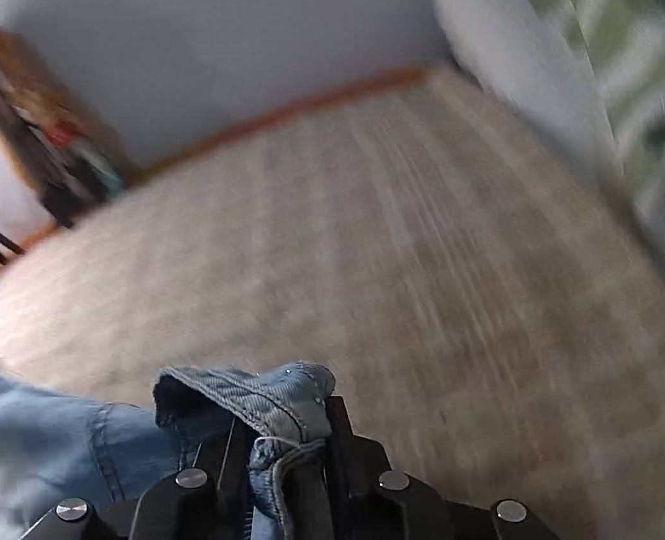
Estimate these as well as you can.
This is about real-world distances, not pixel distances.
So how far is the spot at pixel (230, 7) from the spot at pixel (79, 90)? 21.9 cm or so.
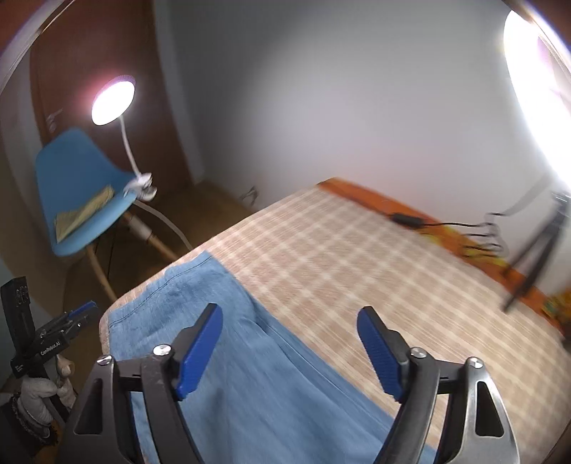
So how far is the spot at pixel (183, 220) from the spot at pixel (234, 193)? 33.3 cm or so.
